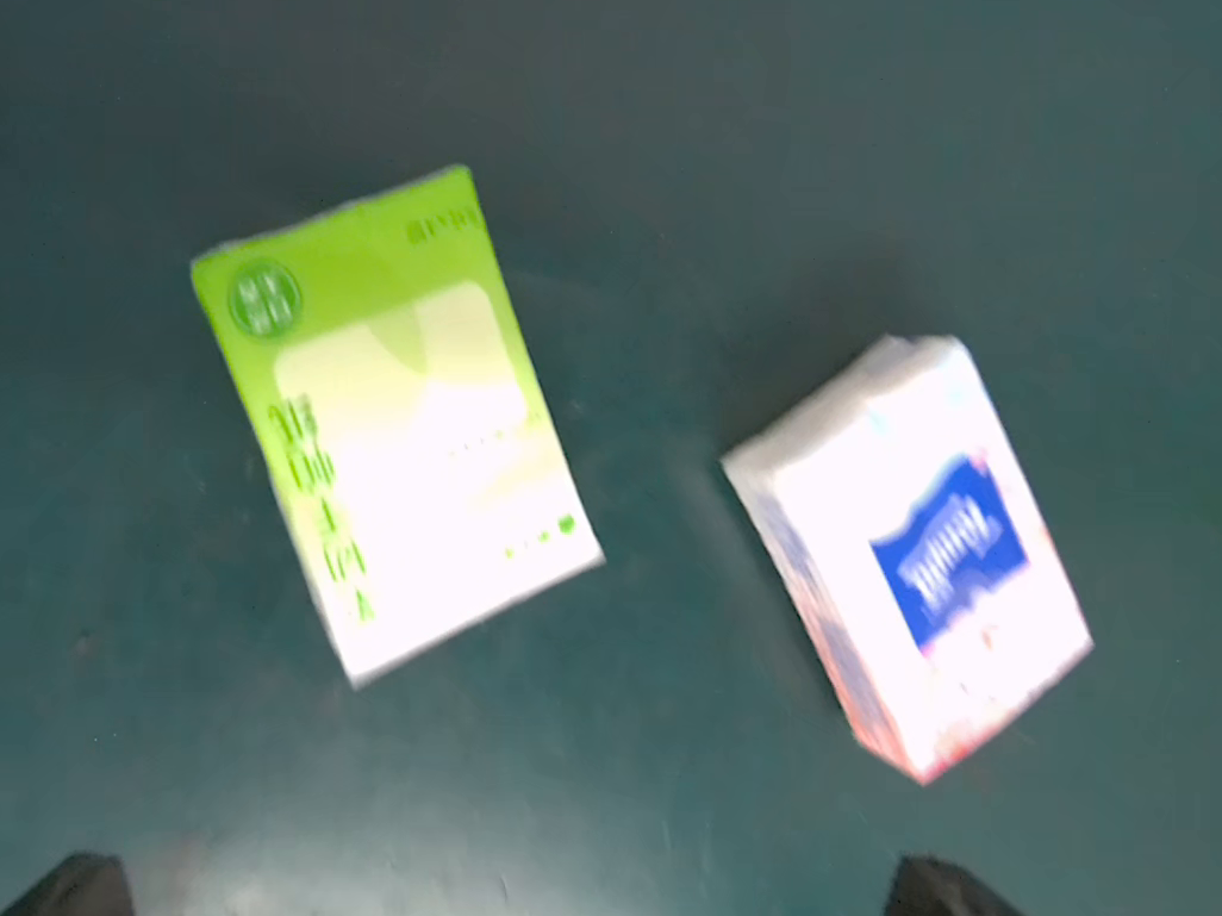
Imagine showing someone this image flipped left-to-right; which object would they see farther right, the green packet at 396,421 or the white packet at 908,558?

the green packet

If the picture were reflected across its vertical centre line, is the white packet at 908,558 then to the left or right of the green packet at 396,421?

left

